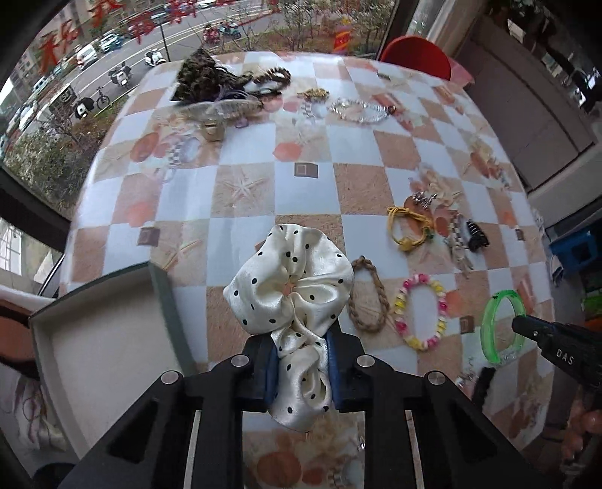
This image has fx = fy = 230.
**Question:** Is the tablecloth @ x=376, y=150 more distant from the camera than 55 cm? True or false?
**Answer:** false

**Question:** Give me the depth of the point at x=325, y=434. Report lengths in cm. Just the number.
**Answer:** 17.4

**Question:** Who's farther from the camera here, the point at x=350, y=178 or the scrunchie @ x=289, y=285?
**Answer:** point at x=350, y=178

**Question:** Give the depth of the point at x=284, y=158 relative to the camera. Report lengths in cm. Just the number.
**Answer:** 24.6

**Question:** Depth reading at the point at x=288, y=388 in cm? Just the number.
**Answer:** 7.9

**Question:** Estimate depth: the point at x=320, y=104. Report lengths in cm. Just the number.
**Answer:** 28.0

